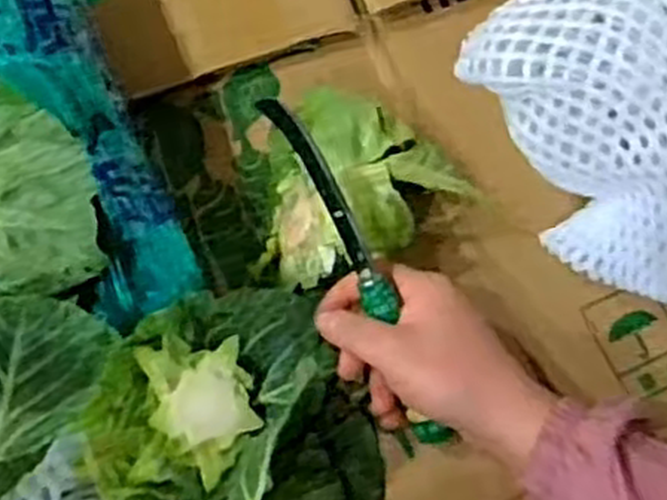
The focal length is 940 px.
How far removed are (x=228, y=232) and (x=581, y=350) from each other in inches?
8.86

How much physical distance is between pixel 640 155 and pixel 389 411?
0.639ft

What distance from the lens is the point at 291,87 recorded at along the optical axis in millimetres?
615

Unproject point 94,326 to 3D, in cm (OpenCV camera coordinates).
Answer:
(-12.4, 3.8, 51.0)

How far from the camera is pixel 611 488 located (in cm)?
44.1

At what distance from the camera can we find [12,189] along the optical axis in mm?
513

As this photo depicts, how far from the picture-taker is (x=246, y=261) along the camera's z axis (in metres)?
0.580

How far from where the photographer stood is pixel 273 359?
0.533 m

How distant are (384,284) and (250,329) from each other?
0.080m

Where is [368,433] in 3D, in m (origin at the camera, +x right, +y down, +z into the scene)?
(0.021, 0.100, 0.540)

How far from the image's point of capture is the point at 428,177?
0.548m

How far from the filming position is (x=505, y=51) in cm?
50.1

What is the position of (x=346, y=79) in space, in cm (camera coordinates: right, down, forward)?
(0.9, -11.4, 62.0)

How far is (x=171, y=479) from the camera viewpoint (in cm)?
50.3

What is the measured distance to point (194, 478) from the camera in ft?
1.679
